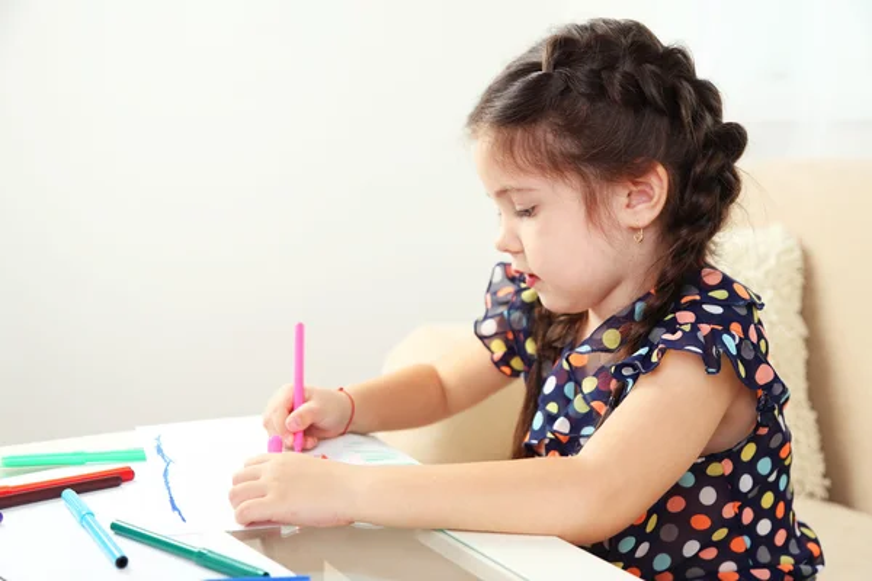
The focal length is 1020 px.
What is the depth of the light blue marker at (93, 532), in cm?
63.5
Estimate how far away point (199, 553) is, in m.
0.602
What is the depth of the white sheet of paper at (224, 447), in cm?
79.8
